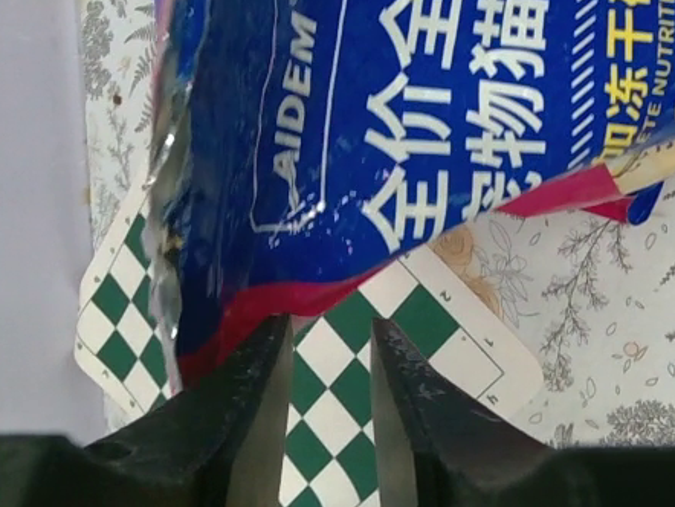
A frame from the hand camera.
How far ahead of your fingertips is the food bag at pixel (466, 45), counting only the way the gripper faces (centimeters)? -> 5.4 cm.
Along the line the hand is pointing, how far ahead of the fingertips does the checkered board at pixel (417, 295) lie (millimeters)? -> 162 mm.
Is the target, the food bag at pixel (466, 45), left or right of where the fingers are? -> Right.
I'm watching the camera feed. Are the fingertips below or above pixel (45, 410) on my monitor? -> Above.
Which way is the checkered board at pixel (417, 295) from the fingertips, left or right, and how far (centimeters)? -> Right 5.2 cm.
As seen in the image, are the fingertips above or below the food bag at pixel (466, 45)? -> Below.
